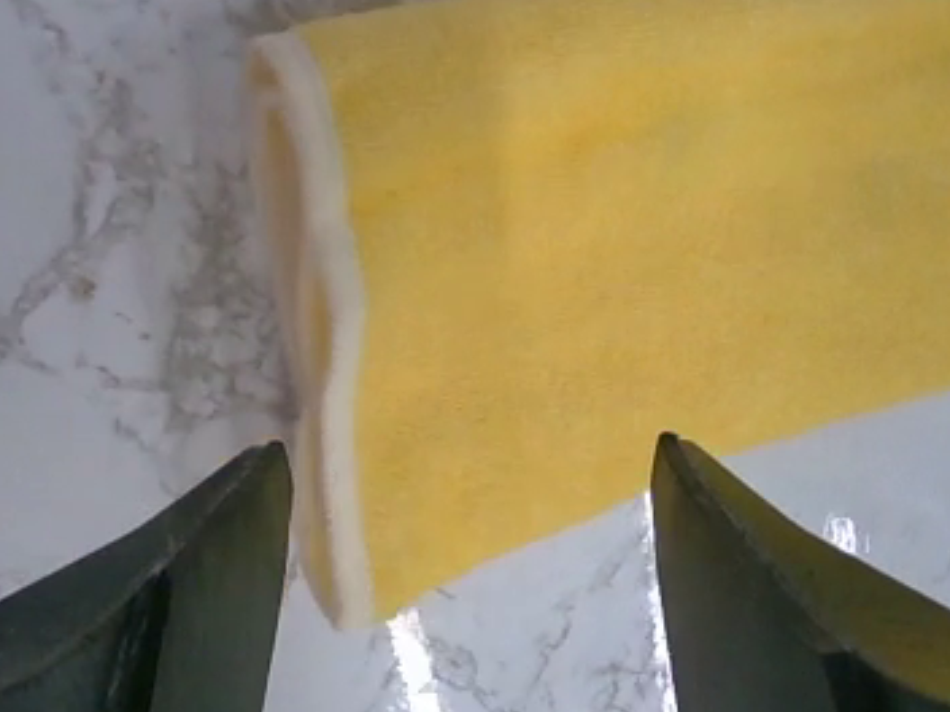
In which lateral direction, left or right, does the yellow towel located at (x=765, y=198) sit relative to the gripper? Answer in JSON.
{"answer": "right"}
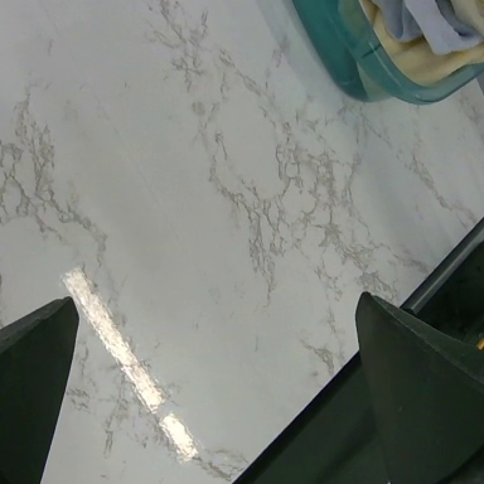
In which lateral direction, left or right, does the cloth located at (x=409, y=6) sit relative to the gripper? Answer in JSON.
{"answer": "right"}
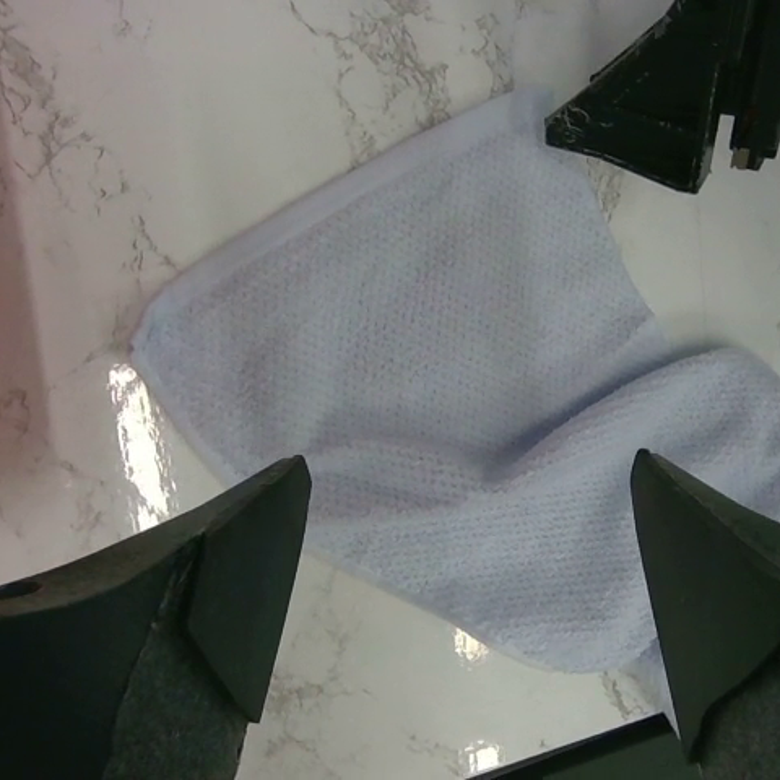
In which lateral direction, left or right, does the white-grey towel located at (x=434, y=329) sit relative to the gripper? Answer in JSON.
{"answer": "left"}
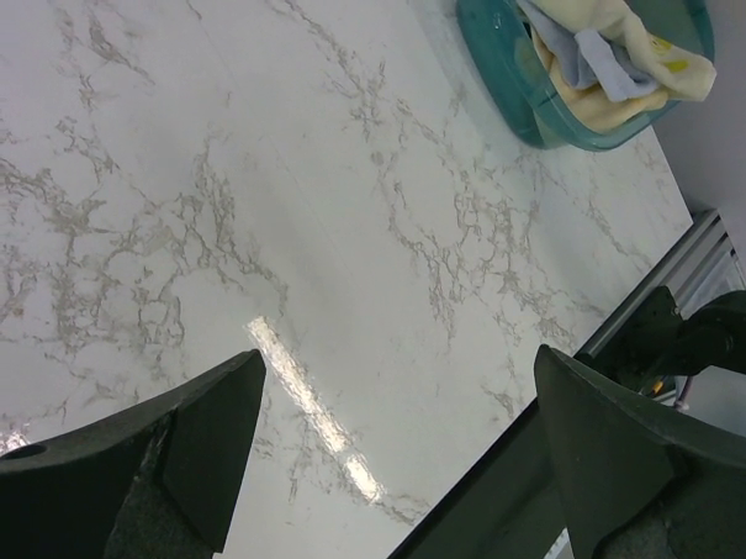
In which lateral direction, left or right, does the cloth located at (x=590, y=61) sit relative to the gripper? Answer in JSON.
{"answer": "right"}
